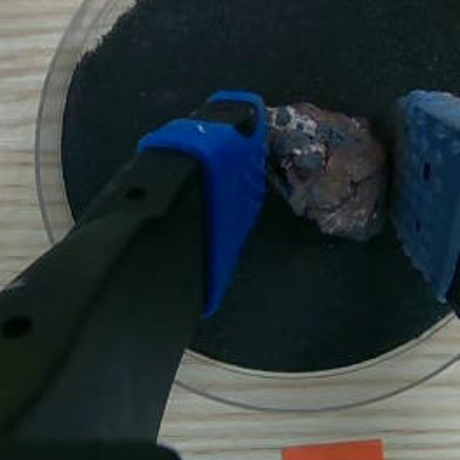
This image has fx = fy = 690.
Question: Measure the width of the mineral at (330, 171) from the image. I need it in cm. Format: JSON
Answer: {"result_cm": 2.4}

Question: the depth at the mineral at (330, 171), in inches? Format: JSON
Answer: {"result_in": 5.5}

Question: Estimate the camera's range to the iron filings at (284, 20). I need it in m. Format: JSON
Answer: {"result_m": 0.125}

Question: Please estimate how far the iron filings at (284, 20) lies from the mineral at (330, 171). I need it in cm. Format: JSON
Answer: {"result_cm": 3.3}

